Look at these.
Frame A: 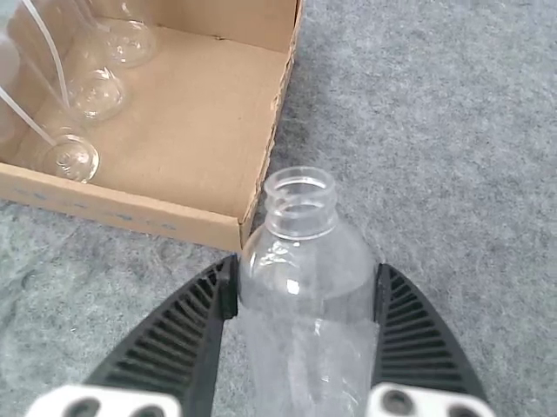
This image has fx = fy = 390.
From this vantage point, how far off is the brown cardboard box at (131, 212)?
Close to 21.2 centimetres.
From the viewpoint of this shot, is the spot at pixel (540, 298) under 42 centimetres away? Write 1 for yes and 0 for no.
1
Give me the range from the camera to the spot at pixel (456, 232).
25.8 centimetres from the camera.
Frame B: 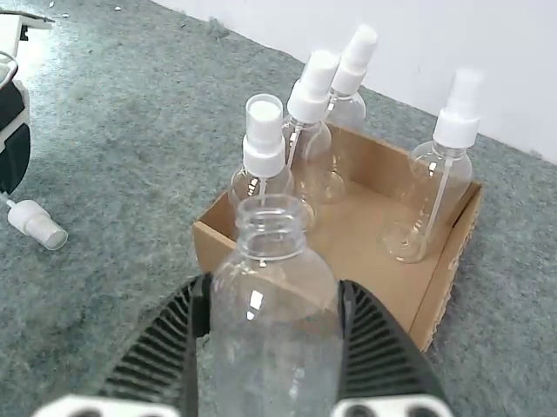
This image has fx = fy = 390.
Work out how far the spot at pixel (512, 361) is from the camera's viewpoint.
Around 32.2 centimetres.
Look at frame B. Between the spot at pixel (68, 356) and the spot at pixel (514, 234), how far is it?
Around 41.7 centimetres, point to point.
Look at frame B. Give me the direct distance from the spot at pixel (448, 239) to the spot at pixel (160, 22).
roughly 52.2 centimetres
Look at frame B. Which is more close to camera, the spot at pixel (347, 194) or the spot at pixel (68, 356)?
The spot at pixel (68, 356) sits closer.
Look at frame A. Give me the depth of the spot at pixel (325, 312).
Looks like 13.2 centimetres.
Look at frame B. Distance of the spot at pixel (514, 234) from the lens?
I'd estimate 40.2 centimetres.
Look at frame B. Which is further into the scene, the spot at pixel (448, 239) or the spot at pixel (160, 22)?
I'd go with the spot at pixel (160, 22).
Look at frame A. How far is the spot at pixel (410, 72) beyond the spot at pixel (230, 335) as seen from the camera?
The spot at pixel (410, 72) sits 8.8 centimetres further back.
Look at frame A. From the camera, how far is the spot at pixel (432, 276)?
Roughly 24.6 centimetres.
